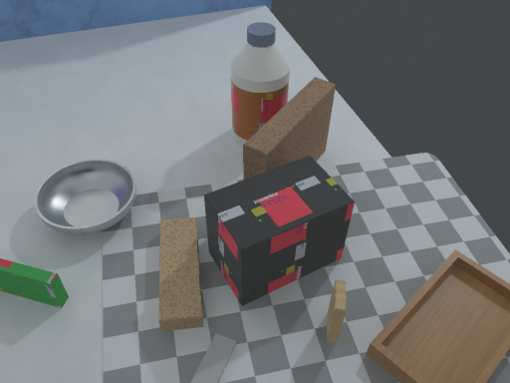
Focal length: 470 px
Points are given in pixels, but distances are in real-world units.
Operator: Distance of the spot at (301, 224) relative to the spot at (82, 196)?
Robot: ~25.6 centimeters
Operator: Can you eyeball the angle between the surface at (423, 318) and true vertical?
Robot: ~90°
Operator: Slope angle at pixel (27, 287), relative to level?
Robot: ~90°
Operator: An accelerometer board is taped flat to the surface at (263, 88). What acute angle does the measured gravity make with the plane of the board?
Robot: ~0°
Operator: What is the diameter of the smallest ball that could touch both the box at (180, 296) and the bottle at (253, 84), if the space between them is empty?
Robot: ~13.5 centimeters
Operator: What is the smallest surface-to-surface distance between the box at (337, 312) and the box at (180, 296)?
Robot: ~10.5 centimeters
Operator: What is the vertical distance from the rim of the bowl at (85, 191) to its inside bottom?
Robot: ~2.4 centimeters
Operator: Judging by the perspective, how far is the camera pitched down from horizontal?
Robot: ~45°
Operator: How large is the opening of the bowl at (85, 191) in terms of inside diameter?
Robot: ~9.4 centimeters
